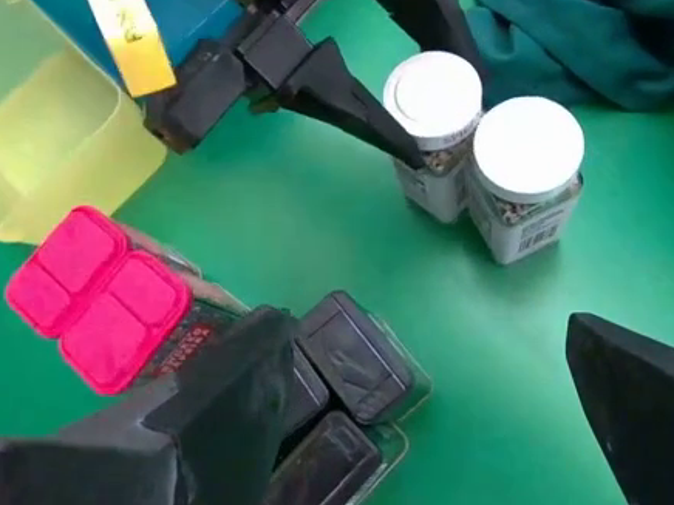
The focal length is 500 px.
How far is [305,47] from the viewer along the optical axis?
0.188 metres

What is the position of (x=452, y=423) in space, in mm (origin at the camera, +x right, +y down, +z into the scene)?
(66, 97, 280)

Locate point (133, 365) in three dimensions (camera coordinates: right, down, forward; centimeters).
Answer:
(-9.9, 5.5, 25.5)

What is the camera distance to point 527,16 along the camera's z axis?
296 mm

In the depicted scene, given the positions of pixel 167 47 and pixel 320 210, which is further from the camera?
pixel 167 47

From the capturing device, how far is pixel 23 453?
0.133 feet

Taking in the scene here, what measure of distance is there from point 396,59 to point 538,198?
0.663 feet

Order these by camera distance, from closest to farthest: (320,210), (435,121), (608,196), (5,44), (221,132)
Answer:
1. (435,121)
2. (608,196)
3. (320,210)
4. (221,132)
5. (5,44)

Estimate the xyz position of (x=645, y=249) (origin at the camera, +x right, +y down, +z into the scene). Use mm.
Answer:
(180, -2, 277)

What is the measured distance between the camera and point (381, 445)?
23.1 cm

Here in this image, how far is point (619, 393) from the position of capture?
84 millimetres

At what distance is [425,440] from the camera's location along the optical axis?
0.282 meters

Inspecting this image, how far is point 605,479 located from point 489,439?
0.203 ft

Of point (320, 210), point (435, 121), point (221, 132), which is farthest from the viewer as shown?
point (221, 132)

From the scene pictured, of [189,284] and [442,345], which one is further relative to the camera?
[442,345]

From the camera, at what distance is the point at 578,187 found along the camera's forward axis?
218 millimetres

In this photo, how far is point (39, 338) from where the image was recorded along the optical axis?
0.374 meters

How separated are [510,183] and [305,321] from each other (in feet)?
0.364

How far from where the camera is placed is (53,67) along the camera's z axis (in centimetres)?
44.5

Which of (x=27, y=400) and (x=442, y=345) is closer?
(x=442, y=345)

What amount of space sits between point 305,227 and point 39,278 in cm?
15.3

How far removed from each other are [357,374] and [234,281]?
5.85 inches

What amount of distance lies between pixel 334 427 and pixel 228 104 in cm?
13.8
